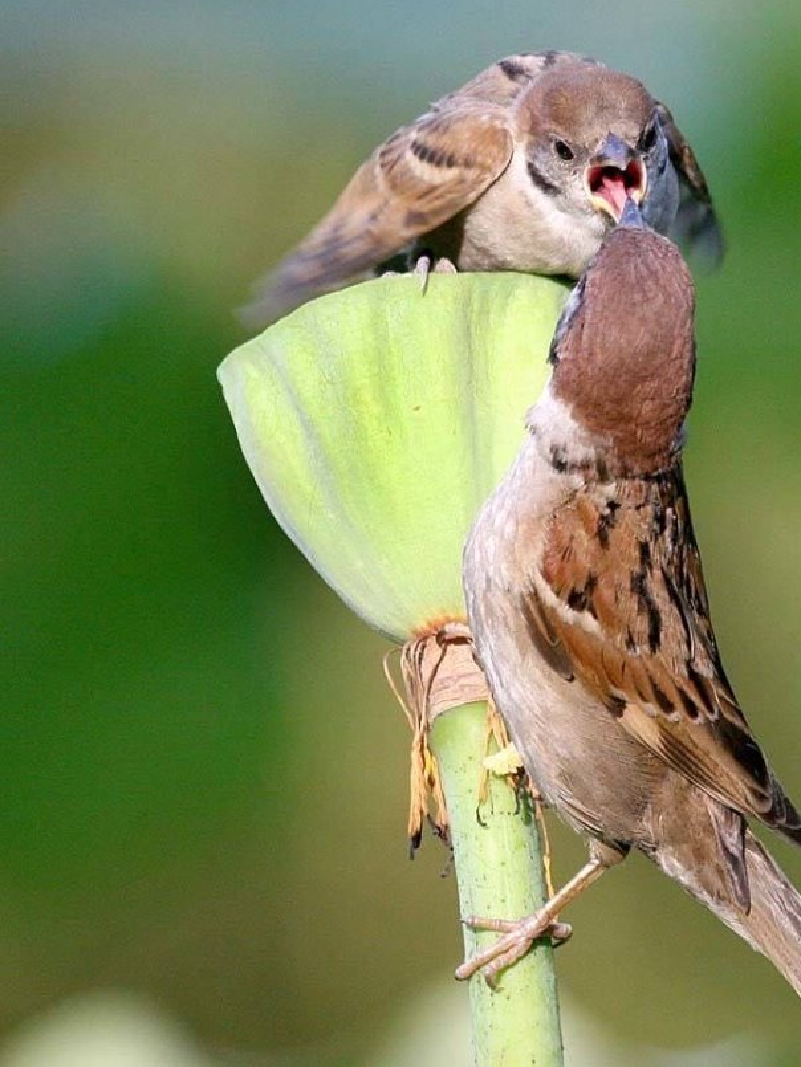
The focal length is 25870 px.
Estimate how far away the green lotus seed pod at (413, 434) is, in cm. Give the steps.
Endpoints: (399, 274), (399, 642)
Real size ≈ 4.8 cm
Size in pixels = 642 − 274 = 368 px
Depth = focal length × real size ÷ size in pixels = 25870 × 4.8 ÷ 368 = 337.4 cm
